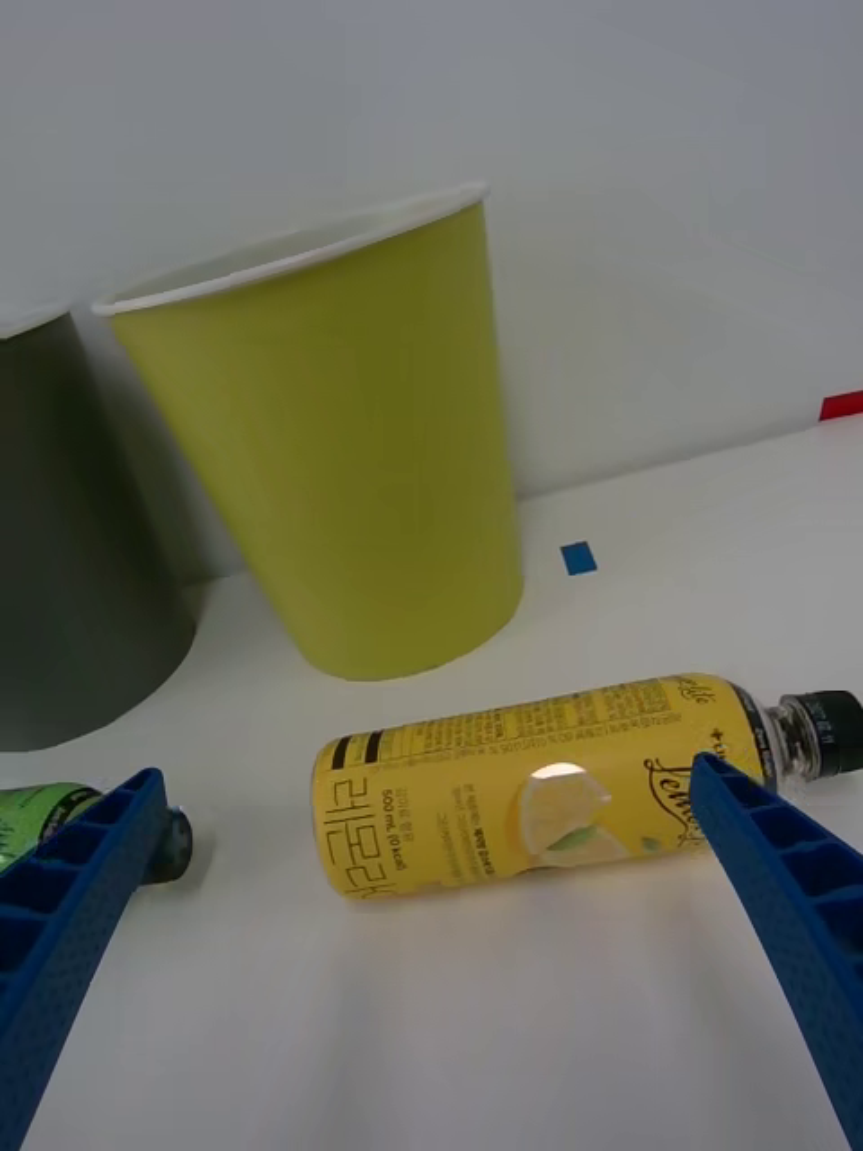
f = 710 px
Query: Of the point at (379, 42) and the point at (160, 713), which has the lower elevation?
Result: the point at (160, 713)
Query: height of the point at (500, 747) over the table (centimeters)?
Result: 6.3 cm
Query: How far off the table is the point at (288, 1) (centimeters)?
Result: 34.3 cm
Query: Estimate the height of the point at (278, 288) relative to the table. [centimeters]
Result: 22.2 cm
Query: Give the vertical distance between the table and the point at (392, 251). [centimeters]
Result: 22.2 cm
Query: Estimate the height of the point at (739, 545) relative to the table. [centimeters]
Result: 0.0 cm
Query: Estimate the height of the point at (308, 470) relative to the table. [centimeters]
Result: 14.0 cm
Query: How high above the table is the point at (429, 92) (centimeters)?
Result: 28.2 cm
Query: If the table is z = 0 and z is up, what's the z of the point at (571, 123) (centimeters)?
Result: 24.6 cm
